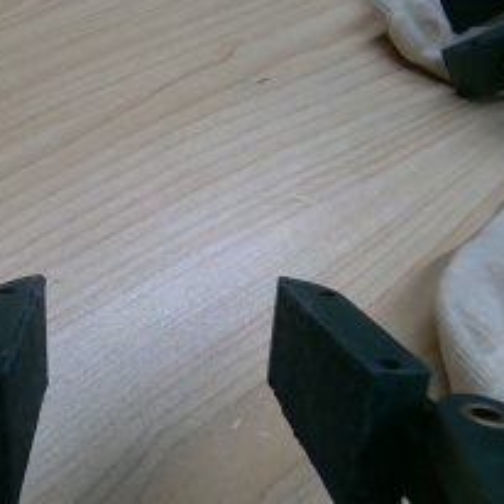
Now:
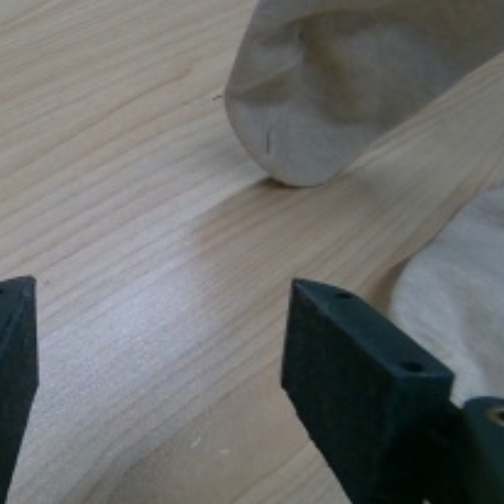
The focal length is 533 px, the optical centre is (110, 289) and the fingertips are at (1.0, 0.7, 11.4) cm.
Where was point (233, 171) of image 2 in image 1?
[277, 156]
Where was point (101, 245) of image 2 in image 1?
[144, 226]
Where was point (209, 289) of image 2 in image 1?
[251, 273]
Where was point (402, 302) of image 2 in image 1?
[449, 293]
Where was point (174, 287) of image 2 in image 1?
[217, 270]
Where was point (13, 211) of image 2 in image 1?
[55, 190]
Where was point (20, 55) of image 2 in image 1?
[63, 33]
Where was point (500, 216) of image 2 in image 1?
out of view
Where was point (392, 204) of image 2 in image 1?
[438, 195]
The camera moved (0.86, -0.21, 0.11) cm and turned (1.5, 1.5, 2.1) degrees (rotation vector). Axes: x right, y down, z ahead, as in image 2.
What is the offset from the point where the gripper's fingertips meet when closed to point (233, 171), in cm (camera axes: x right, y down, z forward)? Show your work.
Same point in image 1: (277, 156)
Lens distortion: small
Without the rotation = (277, 156) rotated by (-1.5, -1.5, -2.1) degrees = (256, 166)
Parallax in x = 256 - 233 = 23 px
Pixels from centre = 256 - 110 = 146 px
Depth = (focal length * move right - pixels from centre * move ahead) / parallax = (533 * 0.86 - 146 * 0.11) / 23 = (458.38 - 16.06) / 23 = 442.32 / 23 = 19.2 cm
Right of the camera = (x - centre x) * depth / focal length = (233 - 110) * 19.2 / 533 = 4.4 cm
Down from the camera = (y - centre y) * depth / focal length = (171 - 289) * 19.2 / 533 = -4.3 cm
From the fingertips = (right, down, depth) - fingertips = (4.4, -4.3, 19.2) - (1.0, 0.7, 11.4) = (3.4, -5.0, 7.8) cm
Between the fingers? no
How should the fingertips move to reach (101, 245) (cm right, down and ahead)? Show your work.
Same point in image 1: (144, 226)
Lens distortion: small
Without the rotation = (144, 226) rotated by (-1.5, -1.5, -2.1) degrees = (128, 239)
Parallax in x = 128 - 101 = 27 px
Pixels from centre = 128 - 110 = 18 px
Depth = (focal length * move right - pixels from centre * move ahead) / parallax = (533 * 0.86 - 18 * 0.11) / 27 = (458.38 - 1.98) / 27 = 456.4 / 27 = 16.9 cm
Right of the camera = (x - centre x) * depth / focal length = (101 - 110) * 16.9 / 533 = -0.3 cm
Down from the camera = (y - centre y) * depth / focal length = (245 - 289) * 16.9 / 533 = -1.4 cm
From the fingertips = (right, down, depth) - fingertips = (-0.3, -1.4, 16.9) - (1.0, 0.7, 11.4) = (-1.3, -2.1, 5.5) cm
Between the fingers? no
